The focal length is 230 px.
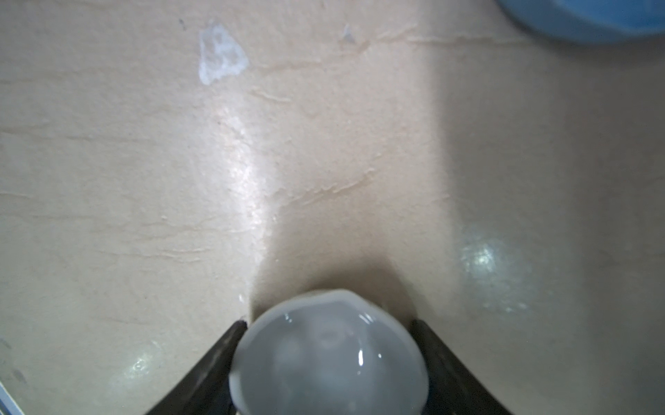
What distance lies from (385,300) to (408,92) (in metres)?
0.07

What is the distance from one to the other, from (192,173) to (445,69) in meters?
0.09

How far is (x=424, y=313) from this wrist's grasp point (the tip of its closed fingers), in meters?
0.04

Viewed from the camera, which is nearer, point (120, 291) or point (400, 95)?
point (400, 95)

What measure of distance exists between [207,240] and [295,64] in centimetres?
7.0

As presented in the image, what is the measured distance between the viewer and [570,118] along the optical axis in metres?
0.07

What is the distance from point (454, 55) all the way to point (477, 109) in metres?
0.02

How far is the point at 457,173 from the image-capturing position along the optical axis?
0.08 meters

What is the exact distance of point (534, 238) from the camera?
83 mm

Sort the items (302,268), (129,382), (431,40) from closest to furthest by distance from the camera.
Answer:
(431,40), (302,268), (129,382)

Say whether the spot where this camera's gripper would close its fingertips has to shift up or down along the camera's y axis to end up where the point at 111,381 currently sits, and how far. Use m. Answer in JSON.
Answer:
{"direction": "down", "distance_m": 0.034}

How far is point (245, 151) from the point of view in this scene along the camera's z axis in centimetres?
8.3

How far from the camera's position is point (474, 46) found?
0.07 metres

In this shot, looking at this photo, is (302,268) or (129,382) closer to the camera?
(302,268)

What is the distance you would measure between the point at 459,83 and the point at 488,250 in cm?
5.6

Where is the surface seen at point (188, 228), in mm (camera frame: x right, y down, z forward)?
(-56, 9, 93)

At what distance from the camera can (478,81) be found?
0.07 m

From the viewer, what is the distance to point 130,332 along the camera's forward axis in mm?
110

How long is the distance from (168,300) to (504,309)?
0.14 meters

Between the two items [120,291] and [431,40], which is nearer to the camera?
[431,40]

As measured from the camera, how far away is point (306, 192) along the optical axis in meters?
0.09

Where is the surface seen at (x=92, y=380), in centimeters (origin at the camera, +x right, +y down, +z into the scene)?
(-12.1, 8.4, 12.0)

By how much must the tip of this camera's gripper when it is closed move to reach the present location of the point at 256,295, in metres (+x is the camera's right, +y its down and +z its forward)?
(-0.029, -0.014, 0.004)

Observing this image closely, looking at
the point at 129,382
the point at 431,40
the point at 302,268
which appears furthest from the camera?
the point at 129,382

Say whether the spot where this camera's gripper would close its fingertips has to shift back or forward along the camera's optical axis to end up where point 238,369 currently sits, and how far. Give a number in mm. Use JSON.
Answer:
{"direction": "back", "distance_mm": 19}

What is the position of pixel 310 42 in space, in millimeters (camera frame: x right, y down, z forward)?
(-6, -48, 73)

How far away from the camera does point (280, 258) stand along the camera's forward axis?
0.09 m
